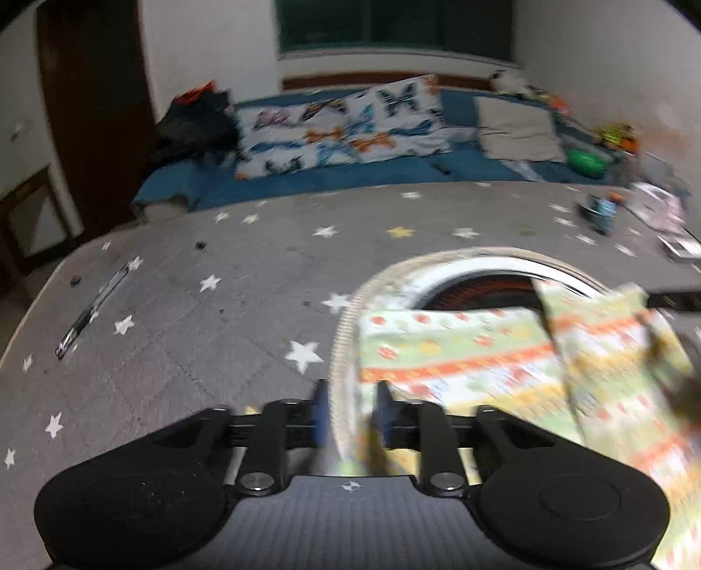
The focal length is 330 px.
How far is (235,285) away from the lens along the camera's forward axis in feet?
0.976

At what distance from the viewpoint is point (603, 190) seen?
492mm

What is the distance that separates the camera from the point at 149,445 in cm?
6.6

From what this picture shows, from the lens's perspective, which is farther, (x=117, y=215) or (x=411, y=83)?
(x=117, y=215)

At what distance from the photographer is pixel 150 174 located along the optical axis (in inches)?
42.82

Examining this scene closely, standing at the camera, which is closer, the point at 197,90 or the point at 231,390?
the point at 231,390

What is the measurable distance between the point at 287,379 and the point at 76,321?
0.262 m

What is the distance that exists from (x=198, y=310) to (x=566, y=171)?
202.9 centimetres

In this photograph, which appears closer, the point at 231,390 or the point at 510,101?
the point at 231,390

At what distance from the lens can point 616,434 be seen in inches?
6.20

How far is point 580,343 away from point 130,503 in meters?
0.273

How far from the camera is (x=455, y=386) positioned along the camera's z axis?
20.8 centimetres

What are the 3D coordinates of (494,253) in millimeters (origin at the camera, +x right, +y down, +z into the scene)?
(151, -59, 321)

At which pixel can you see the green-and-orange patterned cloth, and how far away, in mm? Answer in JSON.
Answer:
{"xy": [503, 350], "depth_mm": 226}

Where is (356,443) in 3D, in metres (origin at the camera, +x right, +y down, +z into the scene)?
(0.002, 0.079, 0.182)

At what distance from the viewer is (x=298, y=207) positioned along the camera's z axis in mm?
414

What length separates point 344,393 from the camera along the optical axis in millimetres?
208
